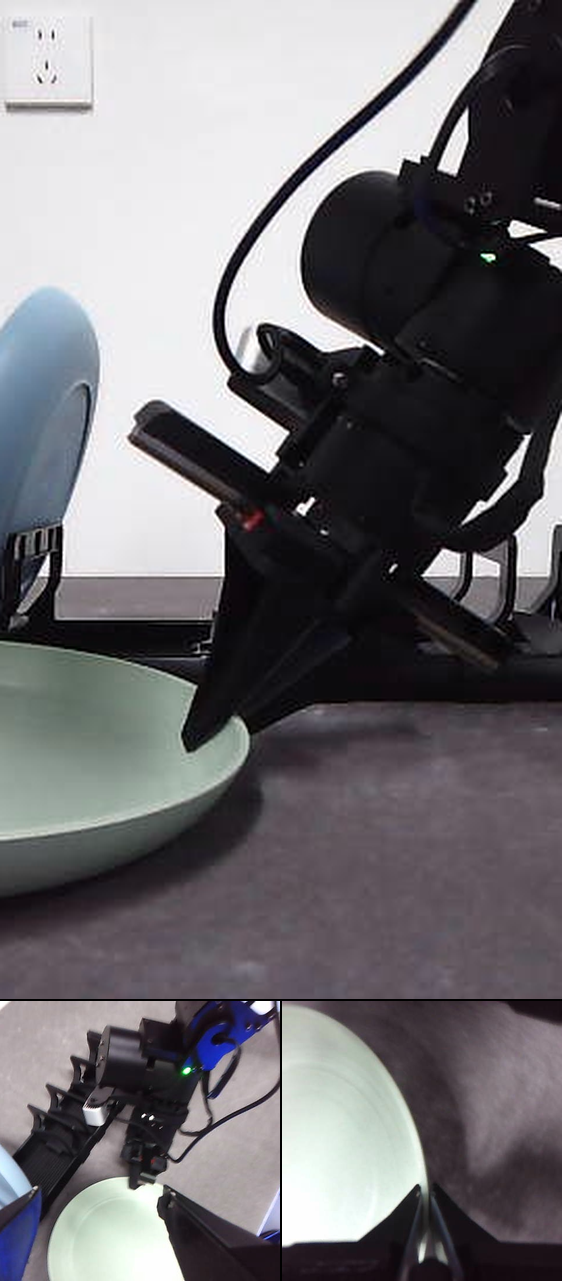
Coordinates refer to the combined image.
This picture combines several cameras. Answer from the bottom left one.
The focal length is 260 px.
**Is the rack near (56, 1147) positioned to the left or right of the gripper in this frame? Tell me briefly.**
From the hand's current position, the rack near (56, 1147) is to the left.

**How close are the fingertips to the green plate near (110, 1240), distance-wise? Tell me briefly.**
Measured from the fingertips, the green plate near (110, 1240) is 28 centimeters away.

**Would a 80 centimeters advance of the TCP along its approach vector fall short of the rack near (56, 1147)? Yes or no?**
No

